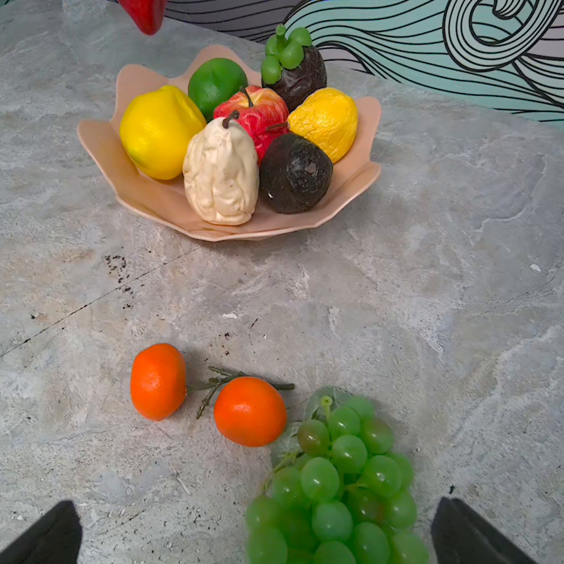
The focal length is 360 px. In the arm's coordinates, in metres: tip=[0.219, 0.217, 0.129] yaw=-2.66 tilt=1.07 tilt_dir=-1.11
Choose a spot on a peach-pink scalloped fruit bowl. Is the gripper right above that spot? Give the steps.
Peach-pink scalloped fruit bowl: at (154, 198)
Spot straight below the gripper: (245, 543)
Gap right in the image ≈ -0.079 m
Gap up in the image ≈ 0.235 m
Image right, in the arm's axes = (cos(yaw), sin(yaw)) = (cos(-2.66), sin(-2.66)) = (-0.886, -0.463)
Image up, in the arm's axes = (-sin(yaw), cos(yaw)) = (0.463, -0.886)
Move = gap right × image right + gap up × image up = -0.079 × (-0.886, -0.463) + 0.235 × (0.463, -0.886) = (0.179, -0.172) m
New position = tip + move = (0.219, 0.217) + (0.179, -0.172) = (0.398, 0.045) m
Length of the move = √(0.179² + (-0.172)²) = 0.248 m
Lined up (within 0.02 m)? 0.248 ≥ 0.02, so no
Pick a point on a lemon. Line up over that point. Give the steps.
Lemon: at (162, 121)
Spot straight below the gripper: (245, 543)
Gap right in the image ≈ -0.070 m
Gap up in the image ≈ 0.267 m
Image right, in the arm's axes = (cos(yaw), sin(yaw)) = (cos(-2.66), sin(-2.66)) = (-0.886, -0.463)
Image up, in the arm's axes = (-sin(yaw), cos(yaw)) = (0.463, -0.886)
Move = gap right × image right + gap up × image up = -0.070 × (-0.886, -0.463) + 0.267 × (0.463, -0.886) = (0.186, -0.204) m
New position = tip + move = (0.219, 0.217) + (0.186, -0.204) = (0.405, 0.013) m
Length of the move = √(0.186² + (-0.204)²) = 0.276 m
Lined up before the move (within 0.02 m)? 0.276 ≥ 0.02, so no
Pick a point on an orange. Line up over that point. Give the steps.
Orange: at (250, 413)
Spot straight below the gripper: (245, 543)
Gap right in the image ≈ 0.002 m
Gap up in the image ≈ 0.059 m
Image right, in the arm's axes = (cos(yaw), sin(yaw)) = (cos(-2.66), sin(-2.66)) = (-0.886, -0.463)
Image up, in the arm's axes = (-sin(yaw), cos(yaw)) = (0.463, -0.886)
Move = gap right × image right + gap up × image up = 0.002 × (-0.886, -0.463) + 0.059 × (0.463, -0.886) = (0.026, -0.053) m
New position = tip + move = (0.219, 0.217) + (0.026, -0.053) = (0.245, 0.164) m
Length of the move = √(0.026² + (-0.053)²) = 0.059 m
Lined up before the move (within 0.02 m)? 0.059 ≥ 0.02, so no
